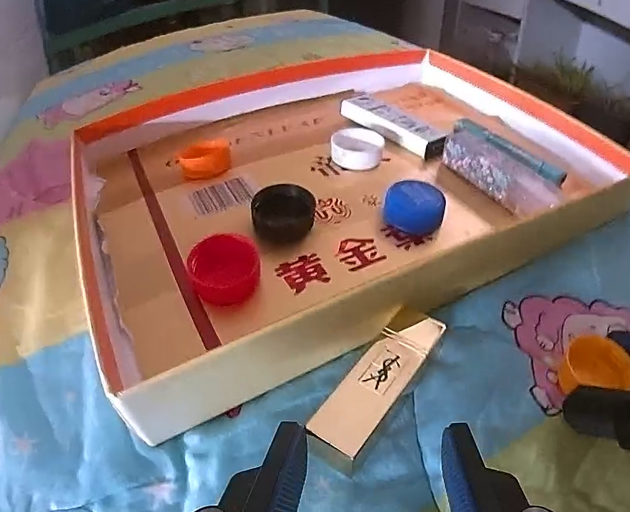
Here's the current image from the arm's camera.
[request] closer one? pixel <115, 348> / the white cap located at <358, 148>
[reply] pixel <115, 348>
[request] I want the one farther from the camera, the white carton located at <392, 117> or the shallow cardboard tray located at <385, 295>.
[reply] the white carton
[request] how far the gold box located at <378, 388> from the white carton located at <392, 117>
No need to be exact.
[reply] approximately 20 cm
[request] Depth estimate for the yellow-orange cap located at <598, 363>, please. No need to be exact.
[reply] approximately 14 cm
